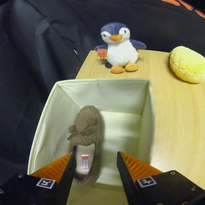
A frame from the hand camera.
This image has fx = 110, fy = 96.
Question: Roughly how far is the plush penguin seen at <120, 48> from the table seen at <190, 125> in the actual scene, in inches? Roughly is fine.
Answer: 15

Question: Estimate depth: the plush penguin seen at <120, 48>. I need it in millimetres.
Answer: 350

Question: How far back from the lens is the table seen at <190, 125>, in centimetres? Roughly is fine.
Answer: 26

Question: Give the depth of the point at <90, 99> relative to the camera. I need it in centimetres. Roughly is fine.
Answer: 27

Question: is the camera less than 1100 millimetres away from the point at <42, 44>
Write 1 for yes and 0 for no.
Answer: 1

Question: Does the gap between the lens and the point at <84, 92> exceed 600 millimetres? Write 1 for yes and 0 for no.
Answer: 0

